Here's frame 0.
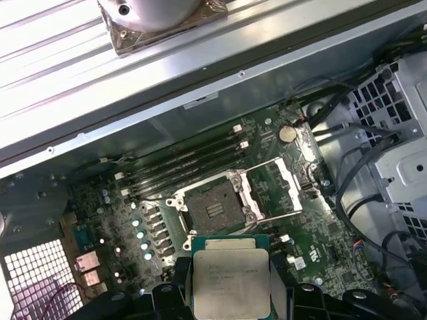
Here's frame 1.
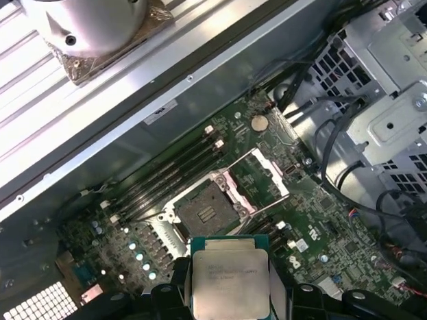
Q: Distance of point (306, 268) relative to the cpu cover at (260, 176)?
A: Approximately 12.0 centimeters
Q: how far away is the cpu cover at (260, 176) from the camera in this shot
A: Approximately 32.3 centimeters
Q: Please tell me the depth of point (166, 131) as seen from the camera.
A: Approximately 27.3 centimeters
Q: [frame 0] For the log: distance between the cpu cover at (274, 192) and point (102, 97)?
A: Approximately 25.2 centimeters
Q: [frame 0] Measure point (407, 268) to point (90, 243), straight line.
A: Approximately 36.5 centimeters
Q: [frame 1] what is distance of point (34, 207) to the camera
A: Approximately 23.4 centimeters
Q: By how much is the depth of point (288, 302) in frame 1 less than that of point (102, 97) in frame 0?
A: 25.0 centimeters
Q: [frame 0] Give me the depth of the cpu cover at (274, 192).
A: Approximately 32.2 centimeters
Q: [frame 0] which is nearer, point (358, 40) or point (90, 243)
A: Point (358, 40)
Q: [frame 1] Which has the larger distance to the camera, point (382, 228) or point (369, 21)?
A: Point (382, 228)
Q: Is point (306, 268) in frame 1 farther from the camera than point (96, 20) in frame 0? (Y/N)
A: N
